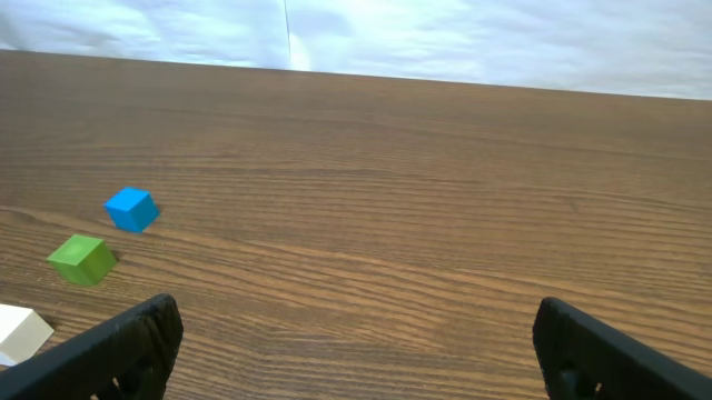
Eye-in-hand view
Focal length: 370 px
> gripper to the white cube at (x=26, y=331) move?? left right up down fwd back
Measure in cm. Roughly is fine.
Left: 21cm; down: 10cm; forward: 8cm.
> how far to the blue cube at (x=131, y=209) from the fingertips
Measure in cm. Roughly is fine.
Approximately 28cm.
> How far are the fingers' ends from the green cube at (x=82, y=260)? Measure in cm. Roughly is fine.
Approximately 25cm.
